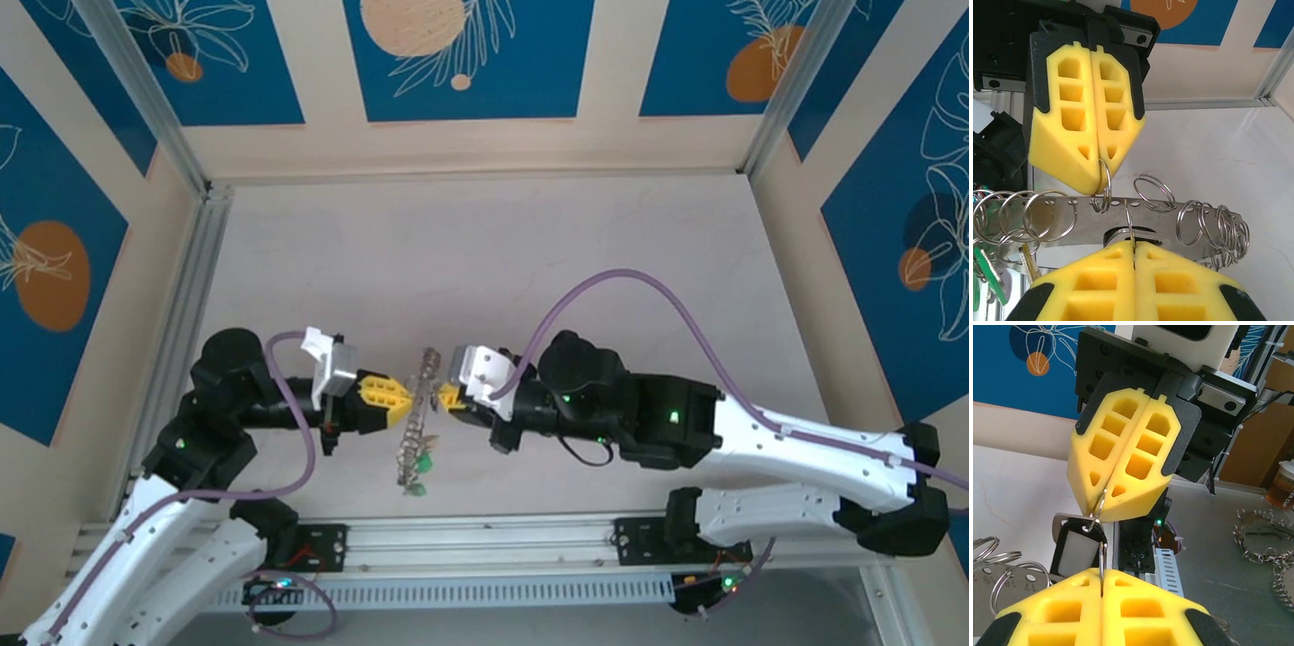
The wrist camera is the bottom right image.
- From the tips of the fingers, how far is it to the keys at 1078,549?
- ~35 mm
